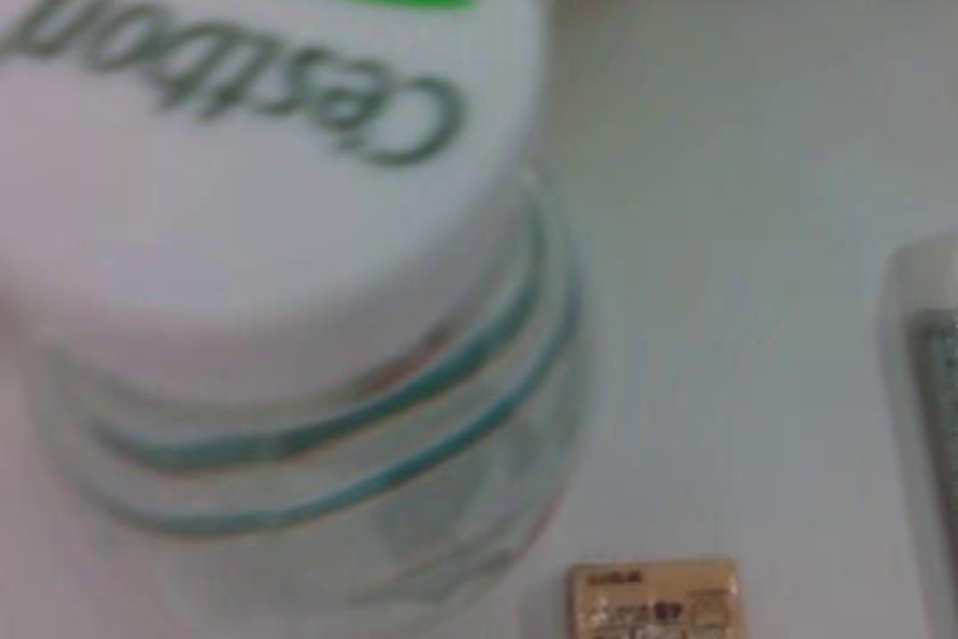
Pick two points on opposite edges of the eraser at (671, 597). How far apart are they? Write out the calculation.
True size ≈ 3.3 cm
Edge pixels: (568, 597), (741, 597)
Apparent size = 741 - 568 = 173 px
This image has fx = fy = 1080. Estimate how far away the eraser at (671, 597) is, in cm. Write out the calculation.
Distance from the camera = focal length × true size / apparent size = 1080 × 3.3 / 173 = 20.6 cm
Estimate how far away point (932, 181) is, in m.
0.256
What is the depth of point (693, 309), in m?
0.239
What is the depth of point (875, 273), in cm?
24.6
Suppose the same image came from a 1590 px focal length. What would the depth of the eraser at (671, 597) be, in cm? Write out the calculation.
Distance from the camera = focal length × true size / apparent size = 1590 × 3.3 / 173 = 30.3 cm
